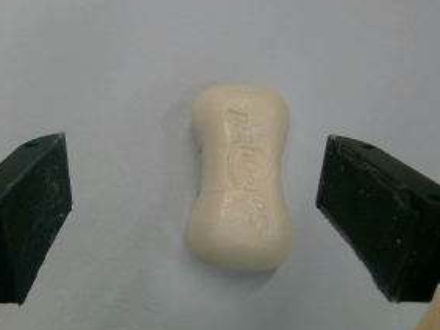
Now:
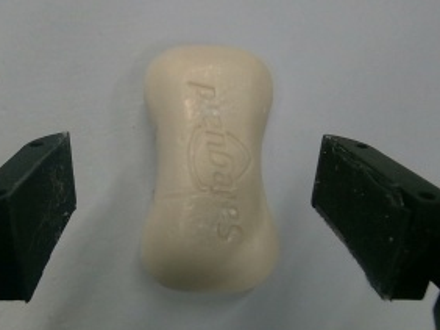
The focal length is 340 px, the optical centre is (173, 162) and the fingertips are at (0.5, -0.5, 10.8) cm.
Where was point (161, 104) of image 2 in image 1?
[207, 125]
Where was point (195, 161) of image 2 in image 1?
[233, 167]
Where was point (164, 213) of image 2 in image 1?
[209, 204]
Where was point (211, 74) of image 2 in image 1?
[245, 105]
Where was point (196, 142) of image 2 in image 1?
[233, 153]
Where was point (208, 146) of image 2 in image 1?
[242, 156]
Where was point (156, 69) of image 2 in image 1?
[203, 100]
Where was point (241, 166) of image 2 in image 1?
[266, 172]
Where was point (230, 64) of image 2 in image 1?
[259, 98]
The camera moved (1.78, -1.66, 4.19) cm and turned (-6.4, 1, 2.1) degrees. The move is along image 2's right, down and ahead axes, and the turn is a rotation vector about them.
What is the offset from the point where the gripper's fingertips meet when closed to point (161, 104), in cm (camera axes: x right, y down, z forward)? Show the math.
Match in image 1: (207, 125)
Lens distortion: small
With the camera's turn undone = (207, 125) rotated by (6.4, -1, -2.1) degrees = (199, 85)
Disparity in x = 199 - 161 = 38 px
Pixels from centre = 199 - 173 = 26 px
Depth = (focal length · move right - pixels from centre · move ahead) / disparity = (340 · 1.78 - 26 · 4.19) / 38 = (605.2 - 108.94) / 38 = 496.26 / 38 = 13.1 cm
Right of the camera = (x - centre x) · depth / focal length = (161 - 173) · 13.1 / 340 = -0.5 cm
Down from the camera = (y - centre y) · depth / focal length = (104 - 162) · 13.1 / 340 = -2.2 cm
Offset = (right, down, depth) - fingertips = (-0.5, -2.2, 13.1) - (0.5, -0.5, 10.8) = (-1.0, -1.7, 2.3) cm
Between the fingers? no
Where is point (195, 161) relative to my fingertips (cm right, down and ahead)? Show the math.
Match in image 1: (233, 167)
Lens distortion: small
With the camera's turn undone = (233, 167) rotated by (6.4, -1, -2.1) degrees = (227, 127)
Disparity in y = 127 - 161 = -34 px
Pixels from centre = 127 - 162 = -35 px
Depth = (focal length · move down - pixels from centre · move ahead) / disparity = (340 · (-1.66) - (-35) · 4.19) / (-34) = (-564.4 - (-146.65)) / (-34) = -417.75 / (-34) = 12.3 cm
Right of the camera = (x - centre x) · depth / focal length = (195 - 173) · 12.3 / 340 = 0.8 cm
Down from the camera = (y - centre y) · depth / focal length = (161 - 162) · 12.3 / 340 = 0.0 cm
Offset = (right, down, depth) - fingertips = (0.8, 0.0, 12.3) - (0.5, -0.5, 10.8) = (0.3, 0.5, 1.5) cm
Between the fingers? maybe
